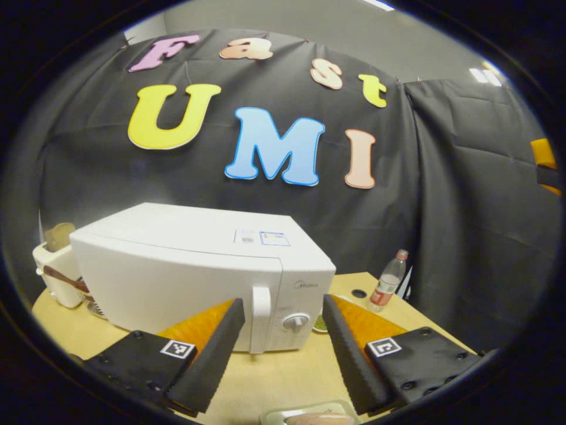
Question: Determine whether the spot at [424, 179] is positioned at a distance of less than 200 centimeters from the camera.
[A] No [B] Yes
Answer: B

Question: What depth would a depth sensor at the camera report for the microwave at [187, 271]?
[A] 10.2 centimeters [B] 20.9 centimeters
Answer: B

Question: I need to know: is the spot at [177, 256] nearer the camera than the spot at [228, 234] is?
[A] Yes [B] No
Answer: A

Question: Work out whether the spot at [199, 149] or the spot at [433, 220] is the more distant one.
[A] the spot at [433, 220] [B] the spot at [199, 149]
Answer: A

